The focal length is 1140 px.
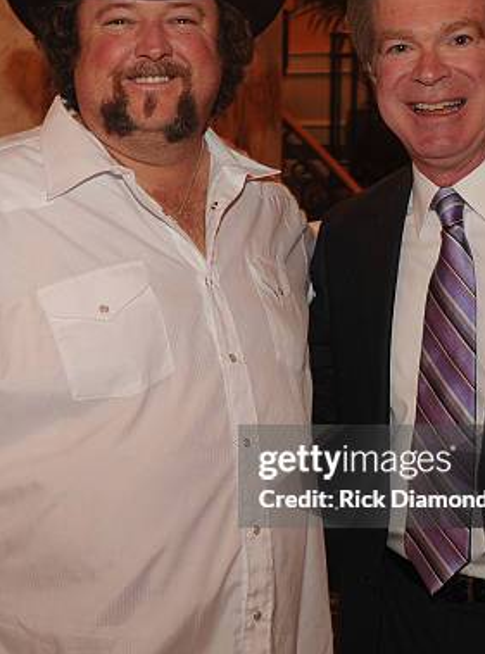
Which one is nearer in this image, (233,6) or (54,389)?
(54,389)

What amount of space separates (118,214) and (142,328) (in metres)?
0.23

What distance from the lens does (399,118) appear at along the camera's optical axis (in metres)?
2.26

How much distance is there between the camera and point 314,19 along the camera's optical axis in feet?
31.3

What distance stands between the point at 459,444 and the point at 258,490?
1.29ft

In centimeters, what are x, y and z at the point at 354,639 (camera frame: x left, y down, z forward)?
(-23, 64, 233)

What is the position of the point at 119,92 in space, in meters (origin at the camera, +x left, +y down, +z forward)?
(0.24, -0.45, 2.19)

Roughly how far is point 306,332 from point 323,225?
0.32 m

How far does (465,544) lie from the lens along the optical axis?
211 cm

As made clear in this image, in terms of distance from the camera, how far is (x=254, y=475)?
208 cm

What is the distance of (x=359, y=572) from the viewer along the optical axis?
2.30m

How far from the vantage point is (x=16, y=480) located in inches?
78.8

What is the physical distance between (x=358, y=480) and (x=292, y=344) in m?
0.34

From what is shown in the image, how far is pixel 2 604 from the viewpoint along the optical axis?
2037mm

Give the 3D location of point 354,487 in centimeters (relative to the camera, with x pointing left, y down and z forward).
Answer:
(-23, 34, 238)

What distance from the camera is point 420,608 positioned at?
222 centimetres

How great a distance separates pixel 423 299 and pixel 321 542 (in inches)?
20.8

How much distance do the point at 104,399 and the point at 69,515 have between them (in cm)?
21

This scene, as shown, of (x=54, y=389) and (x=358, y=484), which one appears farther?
(x=358, y=484)

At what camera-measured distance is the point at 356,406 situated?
2.34 m
